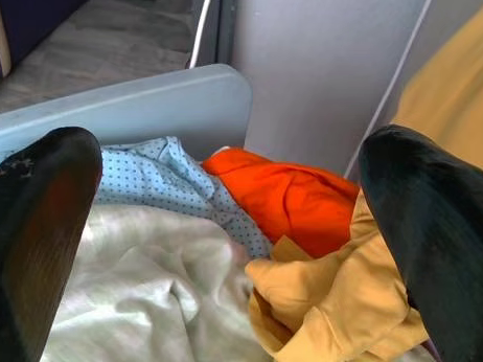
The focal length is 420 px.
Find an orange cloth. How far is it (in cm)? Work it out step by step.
Position in the image: (301, 203)
Endpoints: (264, 232), (290, 163)
Apparent size = sqrt((290 - 264)^2 + (232 - 163)^2) = 74 px
Real size ≈ 6.8 cm
Depth = focal length * real size / apparent size = 420 * 6.8 / 74 = 38.6 cm
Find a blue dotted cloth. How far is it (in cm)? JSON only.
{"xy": [151, 174], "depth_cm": 35.5}
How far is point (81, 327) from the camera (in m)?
0.235
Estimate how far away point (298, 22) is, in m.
0.812
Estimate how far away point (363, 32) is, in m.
0.803
